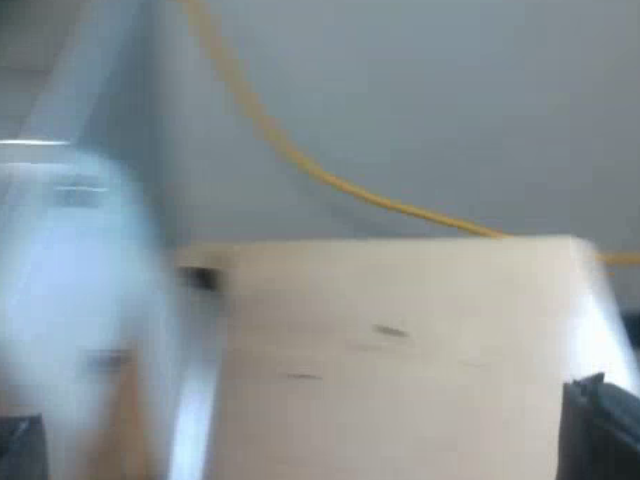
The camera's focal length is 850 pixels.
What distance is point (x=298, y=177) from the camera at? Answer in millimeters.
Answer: 1050
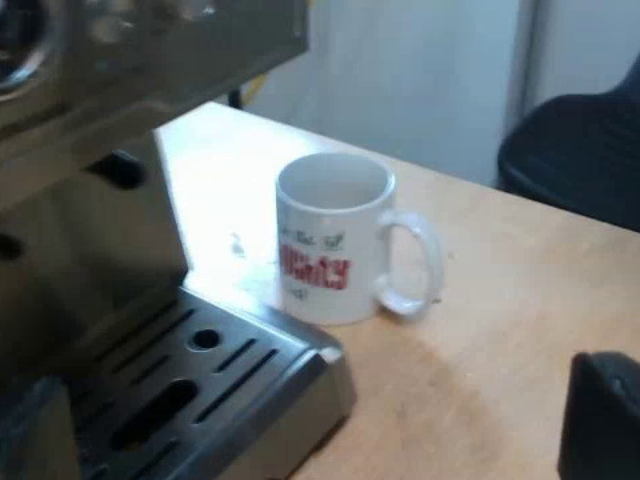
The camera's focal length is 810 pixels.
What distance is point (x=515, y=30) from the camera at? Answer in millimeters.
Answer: 1310
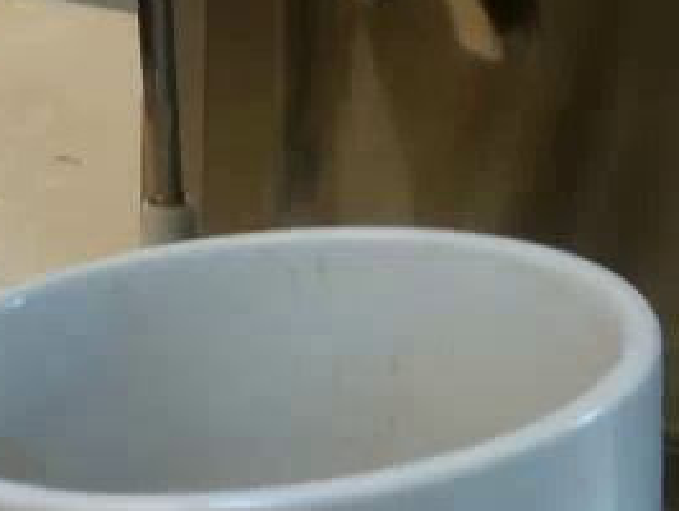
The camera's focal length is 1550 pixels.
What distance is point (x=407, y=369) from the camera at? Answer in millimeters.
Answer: 191
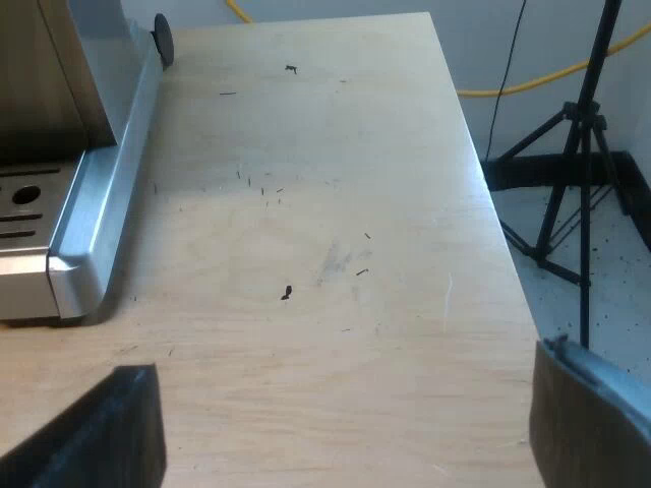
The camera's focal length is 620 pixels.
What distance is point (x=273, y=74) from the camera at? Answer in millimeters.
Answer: 627
